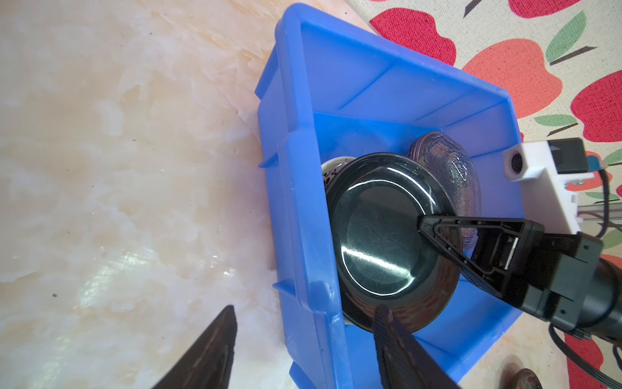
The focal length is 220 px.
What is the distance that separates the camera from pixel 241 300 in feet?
0.590

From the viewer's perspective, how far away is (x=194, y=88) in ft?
0.618

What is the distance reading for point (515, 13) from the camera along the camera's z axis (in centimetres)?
31.3

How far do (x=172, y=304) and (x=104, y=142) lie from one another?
11.7cm

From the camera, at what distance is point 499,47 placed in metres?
0.353

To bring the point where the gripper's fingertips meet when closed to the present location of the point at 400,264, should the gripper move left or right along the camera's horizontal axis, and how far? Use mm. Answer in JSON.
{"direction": "right", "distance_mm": 93}

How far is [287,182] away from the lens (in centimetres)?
11.8

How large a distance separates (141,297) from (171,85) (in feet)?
0.500

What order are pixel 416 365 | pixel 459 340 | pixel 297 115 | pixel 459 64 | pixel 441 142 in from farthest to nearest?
pixel 459 64 → pixel 441 142 → pixel 459 340 → pixel 297 115 → pixel 416 365

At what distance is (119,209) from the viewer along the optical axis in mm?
150

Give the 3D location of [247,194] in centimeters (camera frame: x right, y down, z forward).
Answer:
(-5.3, 0.3, 19.7)

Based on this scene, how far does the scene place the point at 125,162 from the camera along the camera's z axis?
0.512 ft

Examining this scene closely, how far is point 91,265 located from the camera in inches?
5.46

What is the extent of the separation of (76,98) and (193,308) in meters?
0.159

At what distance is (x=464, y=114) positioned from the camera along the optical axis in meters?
0.340

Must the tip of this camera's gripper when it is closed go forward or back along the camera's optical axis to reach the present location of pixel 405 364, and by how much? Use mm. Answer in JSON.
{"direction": "back", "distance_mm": 28}

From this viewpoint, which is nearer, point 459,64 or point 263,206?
point 263,206

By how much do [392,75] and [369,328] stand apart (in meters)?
0.214

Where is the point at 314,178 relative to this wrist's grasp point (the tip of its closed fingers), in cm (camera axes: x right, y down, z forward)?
(0.5, -5.7, 2.6)

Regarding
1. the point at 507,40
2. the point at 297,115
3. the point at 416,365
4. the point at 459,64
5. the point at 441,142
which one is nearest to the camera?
the point at 416,365

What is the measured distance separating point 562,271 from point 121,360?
31.0 cm

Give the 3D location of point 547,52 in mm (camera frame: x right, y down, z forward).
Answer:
(380, -203, 343)

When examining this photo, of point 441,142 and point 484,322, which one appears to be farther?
point 441,142

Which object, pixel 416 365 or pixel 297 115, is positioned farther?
pixel 297 115

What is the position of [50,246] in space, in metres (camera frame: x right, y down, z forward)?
(-0.155, 0.032, 0.131)

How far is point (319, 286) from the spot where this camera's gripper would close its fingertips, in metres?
0.019

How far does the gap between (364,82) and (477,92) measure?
0.173 metres
